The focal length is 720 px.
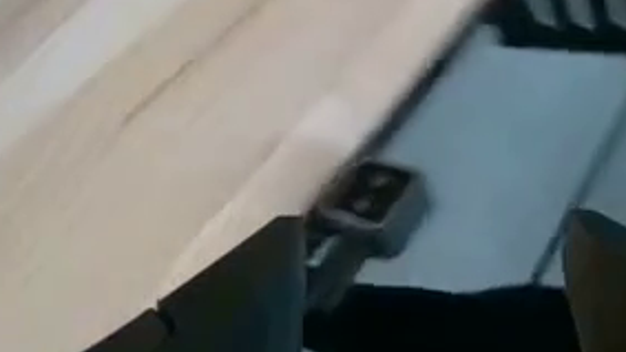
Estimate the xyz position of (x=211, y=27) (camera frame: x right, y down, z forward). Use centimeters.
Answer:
(-4.7, -6.9, 33.0)

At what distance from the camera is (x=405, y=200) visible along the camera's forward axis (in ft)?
1.238

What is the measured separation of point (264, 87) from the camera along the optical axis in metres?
0.359

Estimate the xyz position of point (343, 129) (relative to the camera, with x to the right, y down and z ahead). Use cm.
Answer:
(1.8, -2.7, 40.5)

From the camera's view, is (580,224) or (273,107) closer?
(580,224)

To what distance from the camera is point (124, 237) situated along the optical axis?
1.053ft

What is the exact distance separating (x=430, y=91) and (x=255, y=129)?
0.143 m

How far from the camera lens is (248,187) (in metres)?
0.365

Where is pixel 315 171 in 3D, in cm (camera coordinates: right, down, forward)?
(0.2, -0.3, 39.4)

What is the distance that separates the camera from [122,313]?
1.076 feet

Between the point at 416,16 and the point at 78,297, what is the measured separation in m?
0.250

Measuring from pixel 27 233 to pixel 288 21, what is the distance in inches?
6.21

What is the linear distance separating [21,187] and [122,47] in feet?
0.224

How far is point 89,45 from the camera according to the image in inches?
11.47

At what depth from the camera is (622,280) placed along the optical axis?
3.31 inches

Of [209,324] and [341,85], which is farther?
[341,85]

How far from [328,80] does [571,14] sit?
0.442 m

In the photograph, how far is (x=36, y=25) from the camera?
0.275 metres

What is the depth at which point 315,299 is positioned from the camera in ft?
1.231

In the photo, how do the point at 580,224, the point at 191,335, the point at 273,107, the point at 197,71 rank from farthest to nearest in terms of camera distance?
the point at 273,107 → the point at 197,71 → the point at 580,224 → the point at 191,335

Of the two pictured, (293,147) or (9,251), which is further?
(293,147)

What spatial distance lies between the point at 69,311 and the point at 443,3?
28.3cm

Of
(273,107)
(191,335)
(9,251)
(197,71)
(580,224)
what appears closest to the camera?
(191,335)
